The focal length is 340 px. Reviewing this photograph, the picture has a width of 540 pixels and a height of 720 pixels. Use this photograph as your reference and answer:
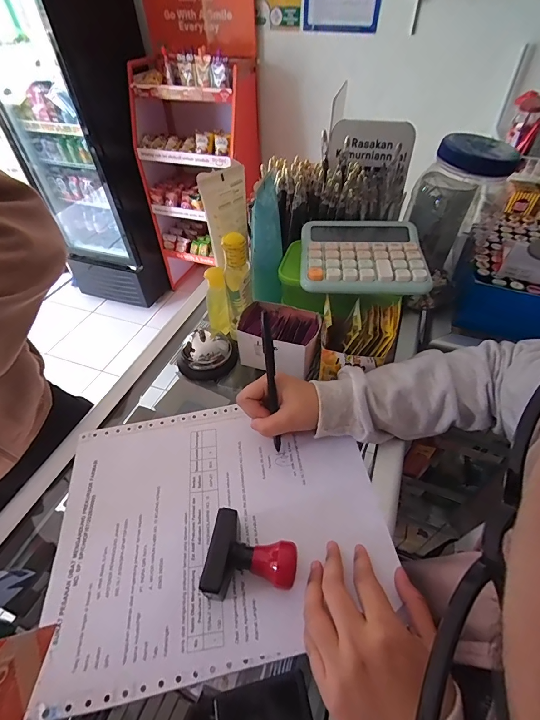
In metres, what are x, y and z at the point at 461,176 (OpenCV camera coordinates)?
(0.230, -0.220, 0.413)

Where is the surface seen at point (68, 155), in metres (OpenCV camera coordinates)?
(-1.021, -1.040, 1.746)

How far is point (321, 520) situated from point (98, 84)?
2.017 meters

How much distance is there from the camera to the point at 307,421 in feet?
1.156

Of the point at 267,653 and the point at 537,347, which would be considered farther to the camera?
the point at 537,347

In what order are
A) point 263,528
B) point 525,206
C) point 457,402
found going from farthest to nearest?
1. point 525,206
2. point 457,402
3. point 263,528

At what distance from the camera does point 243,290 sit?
1.473 feet

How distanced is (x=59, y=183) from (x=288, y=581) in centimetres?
227.6

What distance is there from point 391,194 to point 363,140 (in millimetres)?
96

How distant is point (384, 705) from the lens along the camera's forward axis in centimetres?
22.0

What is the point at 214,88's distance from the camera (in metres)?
1.546

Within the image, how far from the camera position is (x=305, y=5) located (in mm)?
1568

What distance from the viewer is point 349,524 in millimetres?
328

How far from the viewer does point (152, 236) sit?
2.022 meters

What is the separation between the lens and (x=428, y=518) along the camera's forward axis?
1008 millimetres

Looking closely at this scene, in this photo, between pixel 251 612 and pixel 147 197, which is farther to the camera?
pixel 147 197

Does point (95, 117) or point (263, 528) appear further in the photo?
point (95, 117)

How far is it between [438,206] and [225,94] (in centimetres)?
152.7

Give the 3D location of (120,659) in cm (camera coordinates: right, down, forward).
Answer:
(-11.4, 22.8, 26.2)

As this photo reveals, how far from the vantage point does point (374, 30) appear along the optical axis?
1502 mm

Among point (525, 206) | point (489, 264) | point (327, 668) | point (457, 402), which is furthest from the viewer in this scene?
point (525, 206)

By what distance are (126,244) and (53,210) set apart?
521 millimetres

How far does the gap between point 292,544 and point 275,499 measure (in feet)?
0.183
